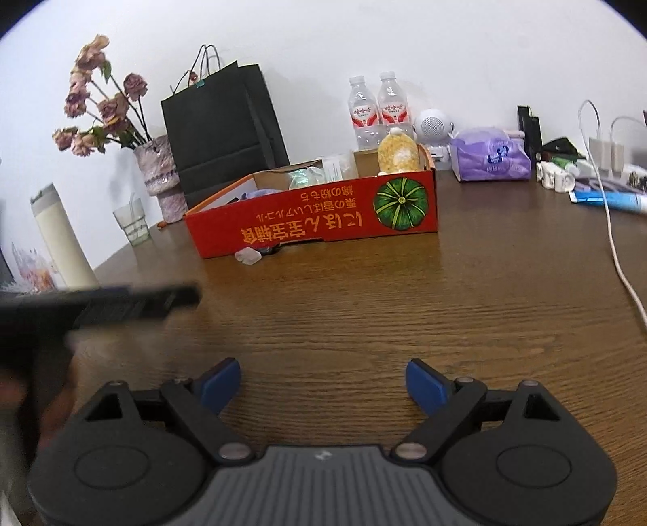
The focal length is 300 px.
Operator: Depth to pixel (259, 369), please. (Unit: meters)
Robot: 0.199 meters
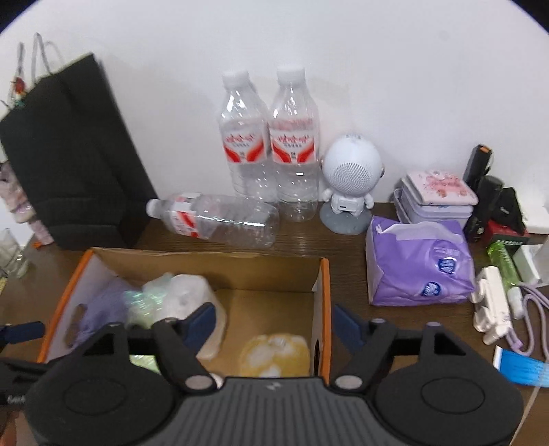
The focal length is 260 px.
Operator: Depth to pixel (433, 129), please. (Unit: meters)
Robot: 0.290 meters
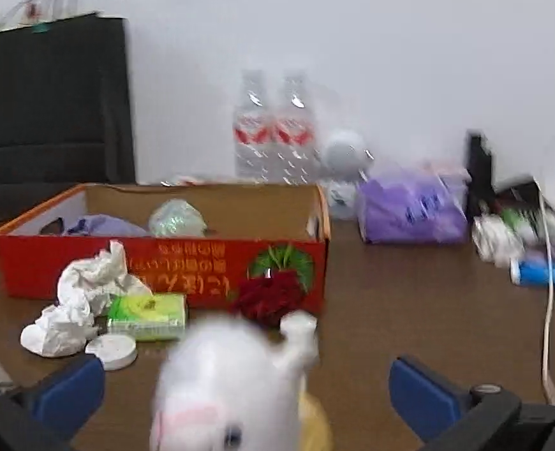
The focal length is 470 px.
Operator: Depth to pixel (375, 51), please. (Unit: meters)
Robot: 0.719 meters
